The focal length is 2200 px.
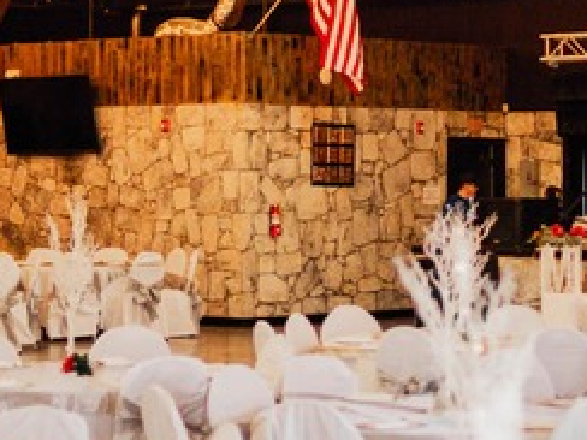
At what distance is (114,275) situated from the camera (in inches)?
734

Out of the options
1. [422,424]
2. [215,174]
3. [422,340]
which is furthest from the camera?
[215,174]

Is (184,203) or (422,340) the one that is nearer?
(422,340)

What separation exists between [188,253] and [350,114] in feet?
7.81

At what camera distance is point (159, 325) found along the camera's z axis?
18647 millimetres

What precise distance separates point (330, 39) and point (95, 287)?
124 inches

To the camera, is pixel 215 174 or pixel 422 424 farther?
pixel 215 174

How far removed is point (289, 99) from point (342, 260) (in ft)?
5.51

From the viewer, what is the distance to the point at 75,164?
21.6m

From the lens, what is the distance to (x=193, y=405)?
876 centimetres

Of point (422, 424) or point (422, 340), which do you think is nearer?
point (422, 424)

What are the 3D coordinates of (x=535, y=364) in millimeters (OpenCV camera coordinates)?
(1036, 618, 9412)

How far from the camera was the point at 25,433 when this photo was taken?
23.5 feet

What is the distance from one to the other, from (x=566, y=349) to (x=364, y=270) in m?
11.2

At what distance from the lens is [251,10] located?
25.1 m

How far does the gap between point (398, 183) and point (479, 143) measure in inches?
60.5

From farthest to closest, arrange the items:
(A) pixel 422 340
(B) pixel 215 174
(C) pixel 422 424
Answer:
1. (B) pixel 215 174
2. (A) pixel 422 340
3. (C) pixel 422 424

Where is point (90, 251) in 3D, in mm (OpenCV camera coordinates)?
(-1611, 248, 17543)

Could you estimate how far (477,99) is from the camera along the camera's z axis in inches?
888

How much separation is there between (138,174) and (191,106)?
0.98 meters

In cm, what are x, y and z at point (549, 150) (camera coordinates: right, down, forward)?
(265, -72, 2276)

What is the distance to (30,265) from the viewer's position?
1855 cm

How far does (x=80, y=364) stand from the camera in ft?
30.6
